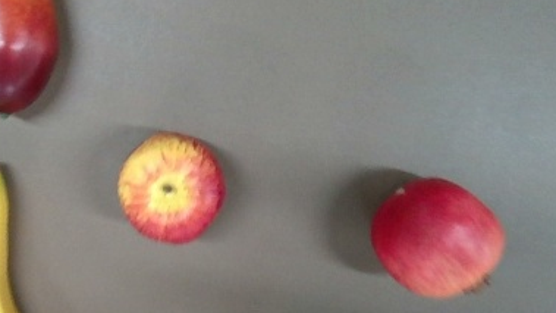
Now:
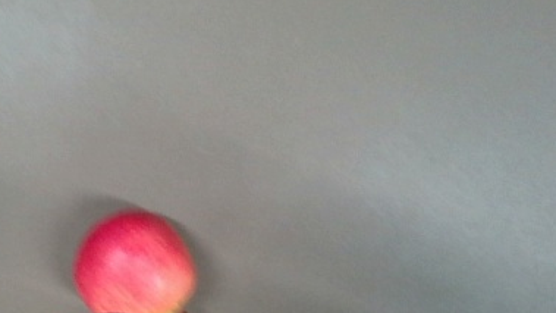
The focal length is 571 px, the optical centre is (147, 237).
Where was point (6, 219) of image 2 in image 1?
[277, 202]
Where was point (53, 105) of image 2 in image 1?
[323, 82]
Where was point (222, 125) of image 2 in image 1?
[501, 82]
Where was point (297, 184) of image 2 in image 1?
out of view
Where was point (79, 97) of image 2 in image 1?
[350, 71]
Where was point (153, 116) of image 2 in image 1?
[428, 81]
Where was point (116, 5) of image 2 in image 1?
out of view
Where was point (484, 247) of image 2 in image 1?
out of view
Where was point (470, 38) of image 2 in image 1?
out of view
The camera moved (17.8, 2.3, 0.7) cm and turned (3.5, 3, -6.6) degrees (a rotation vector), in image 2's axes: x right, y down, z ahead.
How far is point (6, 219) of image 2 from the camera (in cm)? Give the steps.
In image 1: (277, 202)
Lens distortion: small
With the camera's turn undone = (277, 202) rotated by (-3.5, -3, 6.6) degrees = (247, 250)
Disparity in x = 247 - 6 = 241 px
Pixels from centre = 247 - 147 = 100 px
Depth = (focal length * move right - pixels from centre * move ahead) / disparity = (571 * 17.8 - 100 * 0.7) / 241 = (10163.8 - 70) / 241 = 10093.8 / 241 = 41.9 cm
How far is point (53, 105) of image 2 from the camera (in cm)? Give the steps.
In image 1: (323, 82)
Lens distortion: small
With the camera's turn undone = (323, 82) rotated by (-3.5, -3, 6.6) degrees = (303, 140)
Disparity in x = 303 - 53 = 250 px
Pixels from centre = 303 - 147 = 156 px
Depth = (focal length * move right - pixels from centre * move ahead) / disparity = (571 * 17.8 - 156 * 0.7) / 250 = (10163.8 - 109.2) / 250 = 10054.6 / 250 = 40.2 cm
